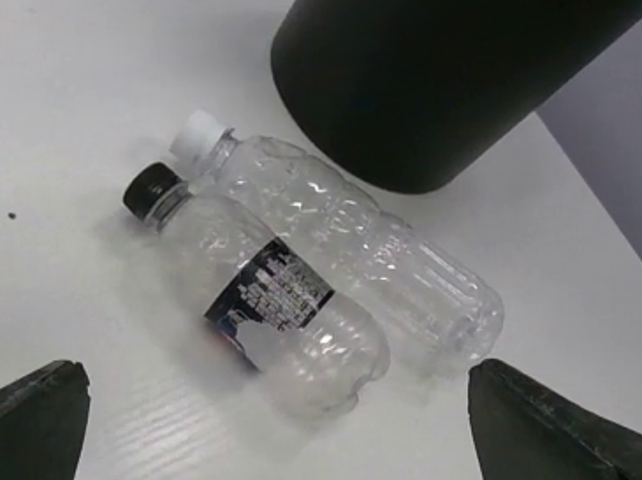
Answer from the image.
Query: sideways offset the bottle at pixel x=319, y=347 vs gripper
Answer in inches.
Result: I'd say 0.5 inches to the right.
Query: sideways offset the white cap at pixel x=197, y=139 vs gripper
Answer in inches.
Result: I'd say 2.0 inches to the left.
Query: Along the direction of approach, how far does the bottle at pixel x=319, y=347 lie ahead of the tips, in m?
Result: 0.110 metres from the fingertips.
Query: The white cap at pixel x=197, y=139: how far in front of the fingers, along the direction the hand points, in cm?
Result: The white cap at pixel x=197, y=139 is 22.0 centimetres ahead.
